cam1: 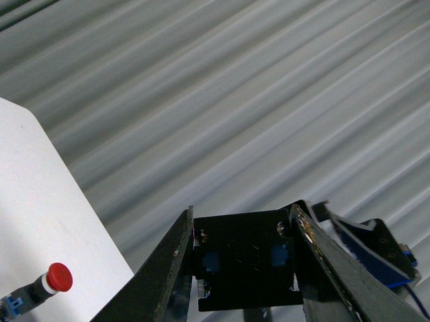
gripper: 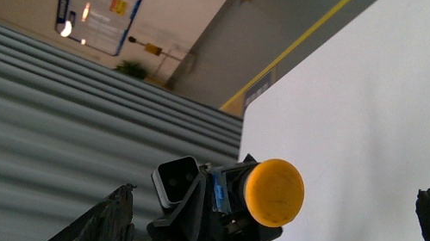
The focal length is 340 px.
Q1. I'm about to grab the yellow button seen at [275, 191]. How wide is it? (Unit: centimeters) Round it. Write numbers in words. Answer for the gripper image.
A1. Three centimetres

